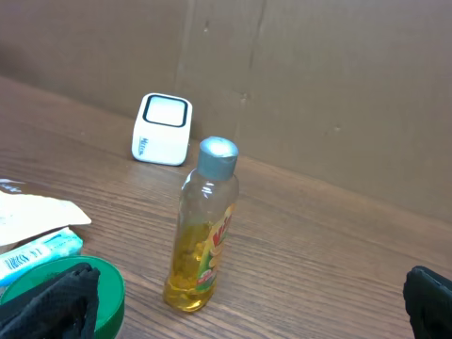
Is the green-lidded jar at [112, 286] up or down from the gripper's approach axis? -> down
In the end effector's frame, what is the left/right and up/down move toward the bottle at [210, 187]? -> left by 3.9 cm, down by 4.2 cm
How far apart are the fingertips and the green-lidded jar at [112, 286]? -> approximately 14.3 cm
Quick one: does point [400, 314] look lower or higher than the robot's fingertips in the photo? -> lower
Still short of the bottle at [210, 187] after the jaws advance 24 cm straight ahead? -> no
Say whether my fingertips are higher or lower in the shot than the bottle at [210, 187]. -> lower
